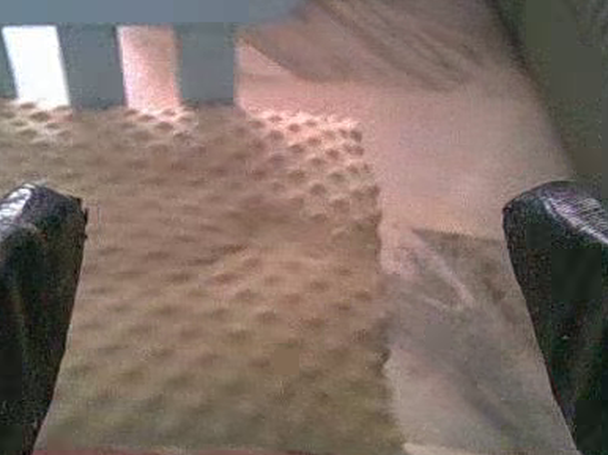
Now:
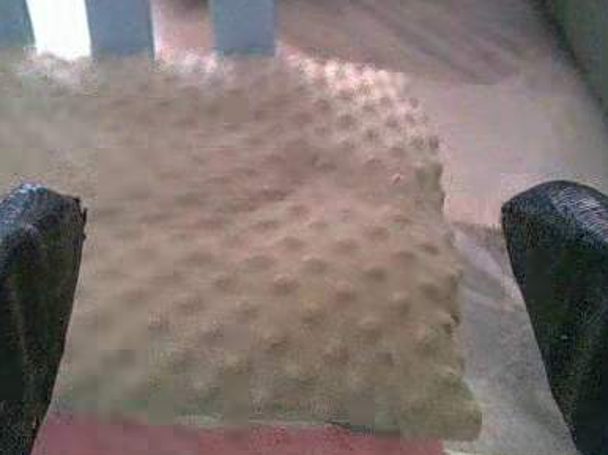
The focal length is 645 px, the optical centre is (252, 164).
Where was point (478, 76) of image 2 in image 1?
[437, 83]
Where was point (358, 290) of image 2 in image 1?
[301, 337]
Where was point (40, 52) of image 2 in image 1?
[22, 104]
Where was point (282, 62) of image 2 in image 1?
[242, 115]
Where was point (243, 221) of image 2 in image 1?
[205, 274]
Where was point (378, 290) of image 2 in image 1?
[318, 337]
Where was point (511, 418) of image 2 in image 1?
[458, 411]
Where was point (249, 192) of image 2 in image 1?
[211, 247]
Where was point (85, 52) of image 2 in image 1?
[63, 102]
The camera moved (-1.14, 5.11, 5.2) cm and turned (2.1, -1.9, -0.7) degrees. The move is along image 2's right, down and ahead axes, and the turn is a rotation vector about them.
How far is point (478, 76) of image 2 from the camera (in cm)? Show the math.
Same point in image 1: (437, 83)
Lens distortion: small
Without the rotation = (437, 83) rotated by (-2.1, 1.9, 0.7) degrees = (460, 109)
Shift in y = 109 − 76 = 33 px
Pixels from centre = 109 − 164 = -55 px
Depth = (focal length × move down − pixels from centre × move ahead) ÷ shift = (645 × 5.11 − (-55) × 5.2) ÷ 33 = (3295.95 − (-286)) ÷ 33 = 3581.95 ÷ 33 = 108.5 cm
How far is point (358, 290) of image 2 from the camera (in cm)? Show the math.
Same point in image 1: (301, 337)
Lens distortion: small
Without the rotation = (301, 337) rotated by (-2.1, 1.9, 0.7) degrees = (321, 364)
Shift in y = 364 − 290 = 74 px
Pixels from centre = 364 − 164 = 200 px
Depth = (focal length × move down − pixels from centre × move ahead) ÷ shift = (645 × 5.11 − 200 × 5.2) ÷ 74 = (3295.95 − 1040) ÷ 74 = 2255.95 ÷ 74 = 30.5 cm
